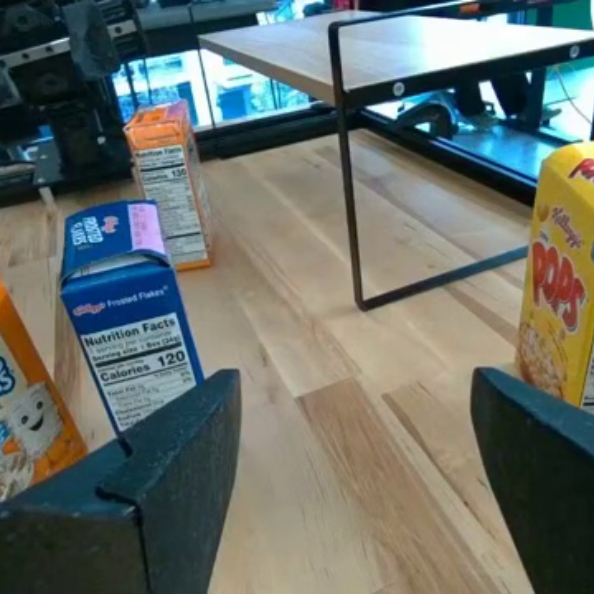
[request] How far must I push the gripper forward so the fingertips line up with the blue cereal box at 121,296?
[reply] 89 mm.
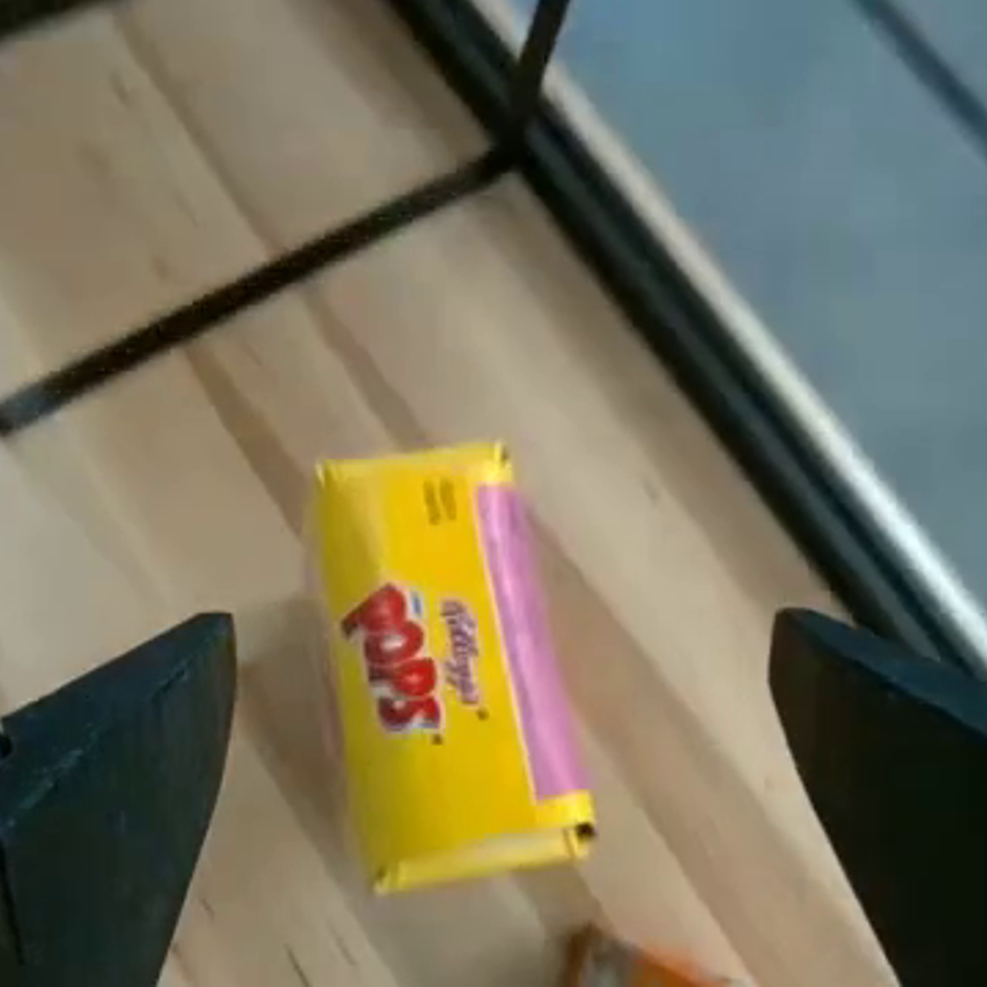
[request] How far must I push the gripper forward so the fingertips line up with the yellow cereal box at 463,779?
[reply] 25 mm.
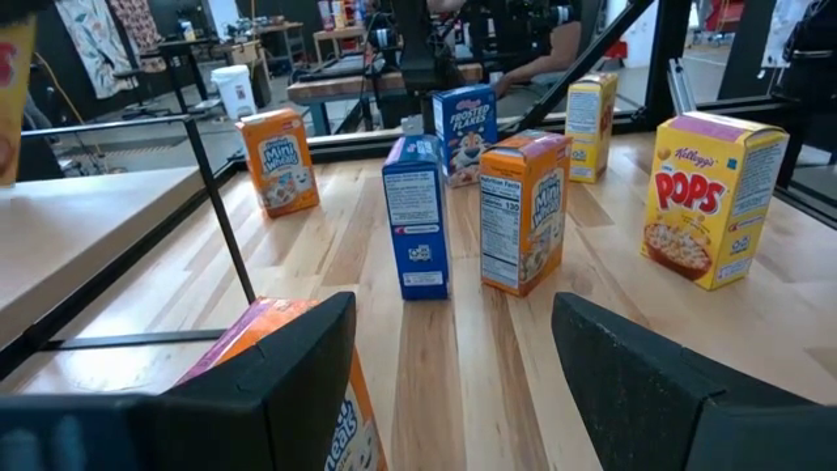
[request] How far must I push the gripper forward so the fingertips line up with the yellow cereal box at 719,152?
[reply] 207 mm.
